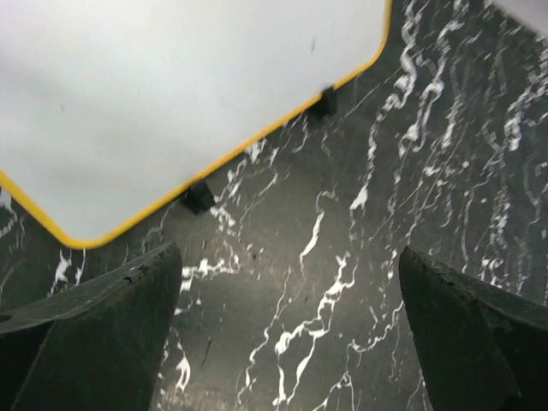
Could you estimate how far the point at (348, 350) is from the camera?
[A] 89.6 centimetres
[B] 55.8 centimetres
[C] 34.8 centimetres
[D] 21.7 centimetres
C
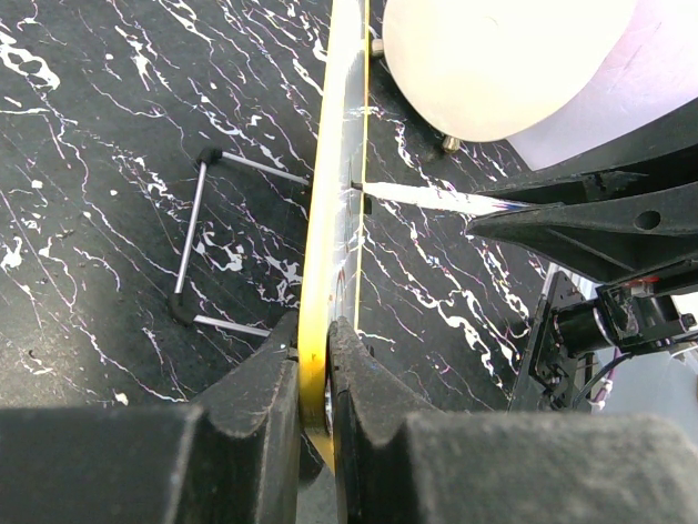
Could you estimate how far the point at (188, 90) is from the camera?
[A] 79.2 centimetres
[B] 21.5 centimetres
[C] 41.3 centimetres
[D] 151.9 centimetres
C
